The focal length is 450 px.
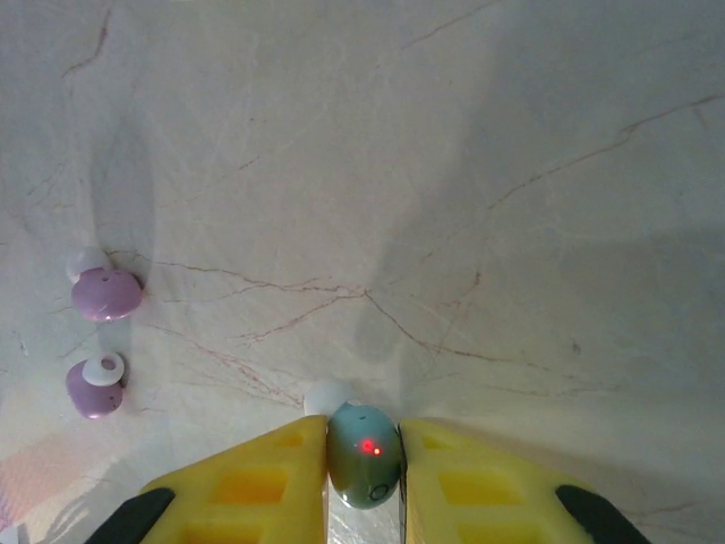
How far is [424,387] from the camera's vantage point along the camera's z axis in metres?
0.092

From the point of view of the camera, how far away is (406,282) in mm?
86

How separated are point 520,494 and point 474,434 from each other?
2.6cm

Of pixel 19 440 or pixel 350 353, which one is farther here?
pixel 19 440

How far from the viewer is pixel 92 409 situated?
15.2 cm

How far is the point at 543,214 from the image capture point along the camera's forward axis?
0.226ft

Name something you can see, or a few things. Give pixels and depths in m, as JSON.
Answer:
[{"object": "tabletop", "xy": [476, 170], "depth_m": 0.072}]

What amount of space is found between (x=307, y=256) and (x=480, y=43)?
0.171 ft

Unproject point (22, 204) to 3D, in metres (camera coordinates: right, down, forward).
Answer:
(-0.119, -0.024, 0.156)

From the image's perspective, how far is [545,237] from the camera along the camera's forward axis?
0.229 ft

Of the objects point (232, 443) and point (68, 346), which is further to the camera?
point (68, 346)

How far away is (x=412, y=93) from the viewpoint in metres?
0.073

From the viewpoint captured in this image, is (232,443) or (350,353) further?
(232,443)

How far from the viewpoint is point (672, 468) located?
72mm

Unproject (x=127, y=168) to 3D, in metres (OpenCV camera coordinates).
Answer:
(-0.062, -0.028, 0.118)

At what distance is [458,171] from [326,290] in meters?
0.039

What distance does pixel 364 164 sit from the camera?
0.082 m

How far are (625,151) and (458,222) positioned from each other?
2.6 cm
